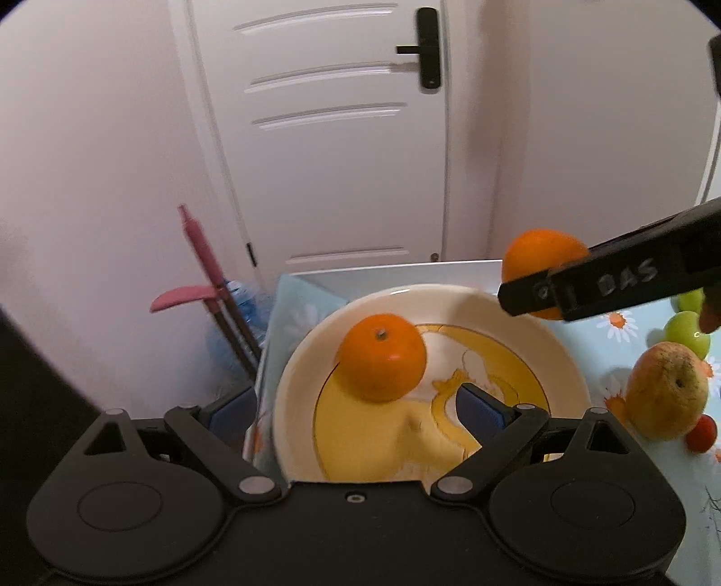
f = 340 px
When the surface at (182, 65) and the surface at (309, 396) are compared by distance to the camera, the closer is the surface at (309, 396).
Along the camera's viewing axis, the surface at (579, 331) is 254mm out.
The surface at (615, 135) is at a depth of 422mm.
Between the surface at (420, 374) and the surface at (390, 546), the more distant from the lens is the surface at (420, 374).
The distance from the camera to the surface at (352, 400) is 227mm.
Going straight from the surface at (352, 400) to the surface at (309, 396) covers 30mm.
